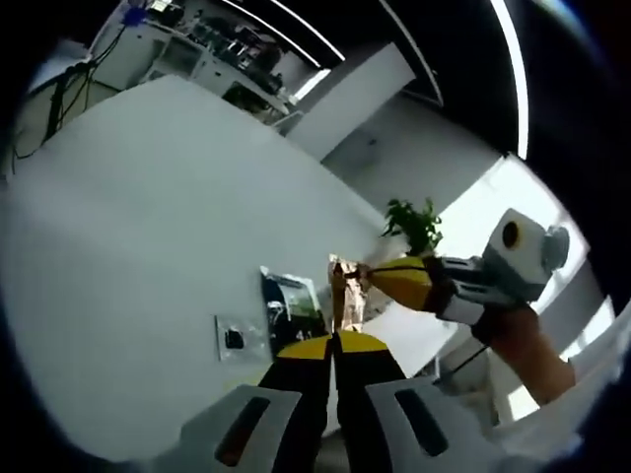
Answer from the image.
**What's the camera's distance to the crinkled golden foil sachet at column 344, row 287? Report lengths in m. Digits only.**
0.144

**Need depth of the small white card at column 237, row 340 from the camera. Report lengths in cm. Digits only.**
21.3

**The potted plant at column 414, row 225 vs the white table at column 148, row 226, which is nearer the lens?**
white table

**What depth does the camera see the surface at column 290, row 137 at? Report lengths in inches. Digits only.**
106.4

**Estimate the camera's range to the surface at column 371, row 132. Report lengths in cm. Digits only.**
328.9

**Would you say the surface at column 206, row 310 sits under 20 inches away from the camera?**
Yep.

